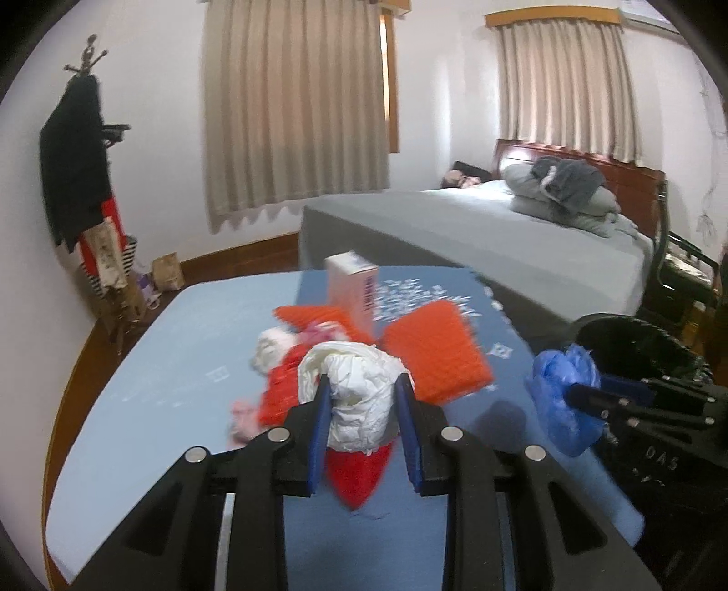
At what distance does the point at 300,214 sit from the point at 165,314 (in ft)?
6.234

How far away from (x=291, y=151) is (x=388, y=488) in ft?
7.155

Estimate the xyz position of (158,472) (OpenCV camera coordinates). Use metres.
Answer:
(-0.190, 0.151, 0.172)

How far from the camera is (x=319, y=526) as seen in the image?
0.503ft

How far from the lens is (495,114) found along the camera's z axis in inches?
84.77

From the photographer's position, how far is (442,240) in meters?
0.877

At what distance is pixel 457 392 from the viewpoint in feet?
0.623

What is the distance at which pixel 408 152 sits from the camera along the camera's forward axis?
2407 millimetres

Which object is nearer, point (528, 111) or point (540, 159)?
point (540, 159)

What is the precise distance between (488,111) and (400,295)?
3.020m

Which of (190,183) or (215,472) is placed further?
(190,183)

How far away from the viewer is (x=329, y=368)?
0.118m

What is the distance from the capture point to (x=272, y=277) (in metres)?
0.519

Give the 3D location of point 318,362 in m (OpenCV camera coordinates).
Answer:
(-0.021, 0.024, 0.126)

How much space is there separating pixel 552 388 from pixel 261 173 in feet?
6.997

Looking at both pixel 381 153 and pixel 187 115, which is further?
pixel 381 153

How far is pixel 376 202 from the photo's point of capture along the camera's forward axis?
145.9cm
